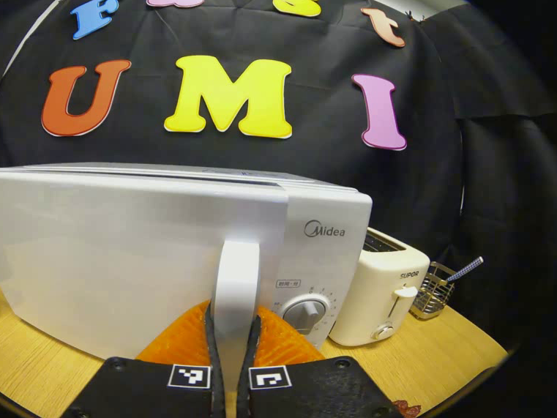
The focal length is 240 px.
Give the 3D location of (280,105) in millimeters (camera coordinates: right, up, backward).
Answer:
(17, 318, -584)

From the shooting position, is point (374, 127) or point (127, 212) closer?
point (127, 212)

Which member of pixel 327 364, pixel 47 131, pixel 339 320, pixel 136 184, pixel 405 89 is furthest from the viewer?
pixel 405 89

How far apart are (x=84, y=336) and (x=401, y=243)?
0.424 meters

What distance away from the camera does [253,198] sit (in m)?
0.131

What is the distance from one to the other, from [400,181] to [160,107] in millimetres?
723

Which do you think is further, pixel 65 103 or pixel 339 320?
pixel 65 103

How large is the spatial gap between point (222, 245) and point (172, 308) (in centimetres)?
6.7

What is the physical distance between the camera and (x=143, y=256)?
0.414 feet

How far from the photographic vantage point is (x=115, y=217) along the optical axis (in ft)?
0.384

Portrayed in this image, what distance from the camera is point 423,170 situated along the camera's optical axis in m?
0.637

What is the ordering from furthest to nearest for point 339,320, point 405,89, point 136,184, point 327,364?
1. point 405,89
2. point 339,320
3. point 136,184
4. point 327,364

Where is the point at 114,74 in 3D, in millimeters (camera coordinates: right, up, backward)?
(-449, 453, -443)

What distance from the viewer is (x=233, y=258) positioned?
12.2cm

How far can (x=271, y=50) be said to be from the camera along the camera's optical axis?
557 millimetres

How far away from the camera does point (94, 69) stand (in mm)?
414

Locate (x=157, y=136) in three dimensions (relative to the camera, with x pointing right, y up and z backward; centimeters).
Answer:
(-30.5, 21.6, -51.9)

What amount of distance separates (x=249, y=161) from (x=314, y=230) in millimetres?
462

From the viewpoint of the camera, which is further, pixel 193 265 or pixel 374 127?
pixel 374 127

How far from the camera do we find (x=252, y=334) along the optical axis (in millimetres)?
101

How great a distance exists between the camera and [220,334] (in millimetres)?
108

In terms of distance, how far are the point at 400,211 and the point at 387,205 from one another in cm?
4.9

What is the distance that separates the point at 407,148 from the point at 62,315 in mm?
856
